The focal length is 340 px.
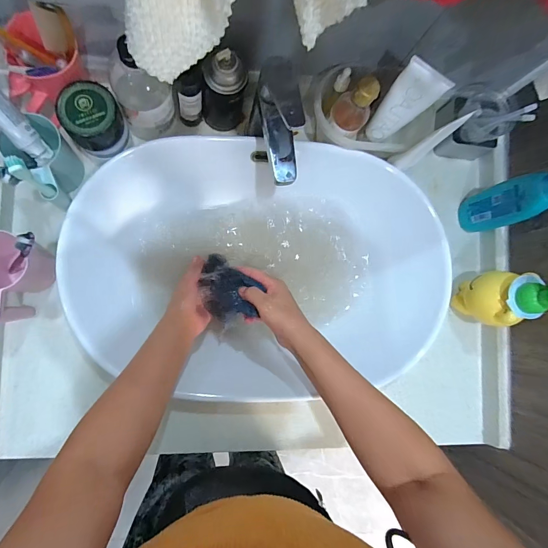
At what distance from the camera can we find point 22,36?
1.316 ft

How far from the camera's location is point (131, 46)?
279mm

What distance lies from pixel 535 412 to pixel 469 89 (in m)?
0.525

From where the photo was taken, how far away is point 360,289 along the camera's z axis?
0.619 m

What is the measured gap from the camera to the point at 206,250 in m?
0.584

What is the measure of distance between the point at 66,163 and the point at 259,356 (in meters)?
0.424

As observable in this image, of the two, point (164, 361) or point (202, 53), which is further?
point (164, 361)

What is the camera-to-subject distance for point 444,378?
0.610m

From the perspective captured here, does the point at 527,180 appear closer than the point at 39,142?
No

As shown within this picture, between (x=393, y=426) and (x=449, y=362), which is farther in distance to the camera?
(x=449, y=362)

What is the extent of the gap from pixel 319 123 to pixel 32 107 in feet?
1.354

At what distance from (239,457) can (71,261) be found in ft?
2.318

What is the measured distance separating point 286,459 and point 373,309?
3.270 feet

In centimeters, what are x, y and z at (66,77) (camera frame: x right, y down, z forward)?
(-29.8, -27.9, 46.6)

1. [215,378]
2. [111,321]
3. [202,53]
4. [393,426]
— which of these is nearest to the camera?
[202,53]

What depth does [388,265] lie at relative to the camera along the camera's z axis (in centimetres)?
60.0

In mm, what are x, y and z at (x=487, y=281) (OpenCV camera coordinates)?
(327, 14, 552)

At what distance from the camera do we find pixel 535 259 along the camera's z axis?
1.852 ft

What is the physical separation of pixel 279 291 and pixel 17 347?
405mm

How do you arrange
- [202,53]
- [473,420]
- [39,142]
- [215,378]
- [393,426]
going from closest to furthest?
1. [202,53]
2. [393,426]
3. [39,142]
4. [215,378]
5. [473,420]

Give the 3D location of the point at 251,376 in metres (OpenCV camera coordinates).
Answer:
(-0.038, 0.169, 0.542)

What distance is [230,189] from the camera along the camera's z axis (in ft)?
1.905

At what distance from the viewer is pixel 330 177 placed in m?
0.597
